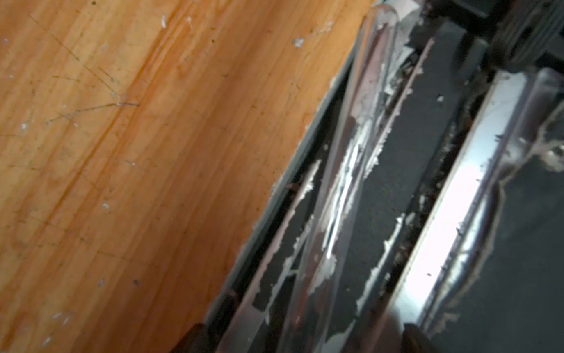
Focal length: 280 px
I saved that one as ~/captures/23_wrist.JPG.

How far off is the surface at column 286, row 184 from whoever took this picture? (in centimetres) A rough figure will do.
Looks like 11 cm.

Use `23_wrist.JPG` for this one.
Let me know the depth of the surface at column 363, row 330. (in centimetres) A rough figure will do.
Close to 10 cm.

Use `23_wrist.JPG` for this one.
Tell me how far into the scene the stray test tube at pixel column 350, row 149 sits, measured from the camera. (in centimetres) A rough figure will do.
Its depth is about 10 cm.

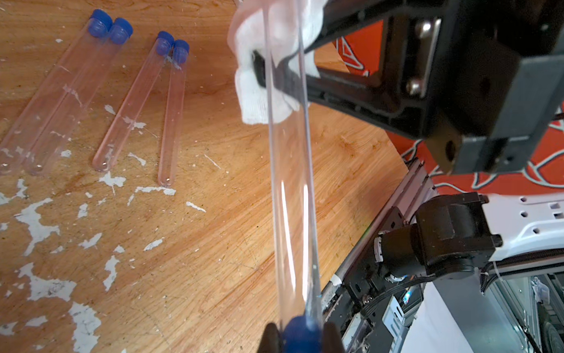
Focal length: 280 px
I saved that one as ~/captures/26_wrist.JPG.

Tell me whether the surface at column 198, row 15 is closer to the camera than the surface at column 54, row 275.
No

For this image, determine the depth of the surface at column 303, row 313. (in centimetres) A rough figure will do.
I'd say 9 cm.

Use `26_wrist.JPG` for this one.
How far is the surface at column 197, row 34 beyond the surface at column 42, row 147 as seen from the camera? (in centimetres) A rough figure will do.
Depth difference is 14 cm.

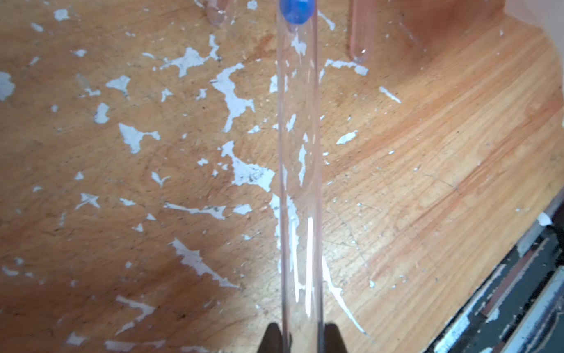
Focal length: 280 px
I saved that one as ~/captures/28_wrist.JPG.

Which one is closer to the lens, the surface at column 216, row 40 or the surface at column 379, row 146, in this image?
The surface at column 216, row 40 sits closer.

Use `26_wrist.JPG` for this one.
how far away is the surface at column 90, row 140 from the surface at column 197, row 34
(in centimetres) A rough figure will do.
Somewhere around 19 cm.

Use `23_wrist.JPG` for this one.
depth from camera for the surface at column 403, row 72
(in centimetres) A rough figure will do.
Around 11 cm.

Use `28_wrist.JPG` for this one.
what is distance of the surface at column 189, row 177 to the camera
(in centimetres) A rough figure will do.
The camera is 14 cm from the surface at column 189, row 177.

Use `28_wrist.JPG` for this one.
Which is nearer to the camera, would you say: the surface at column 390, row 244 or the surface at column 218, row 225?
The surface at column 218, row 225 sits closer.

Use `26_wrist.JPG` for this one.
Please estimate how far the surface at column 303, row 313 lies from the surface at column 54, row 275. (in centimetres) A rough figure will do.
It's about 18 cm.

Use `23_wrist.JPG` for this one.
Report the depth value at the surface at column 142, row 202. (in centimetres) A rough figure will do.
Roughly 11 cm from the viewpoint.

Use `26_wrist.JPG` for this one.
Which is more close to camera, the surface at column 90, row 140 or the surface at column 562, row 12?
Going with the surface at column 562, row 12.

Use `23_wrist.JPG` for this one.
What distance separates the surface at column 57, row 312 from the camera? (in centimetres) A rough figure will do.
It's about 11 cm away.

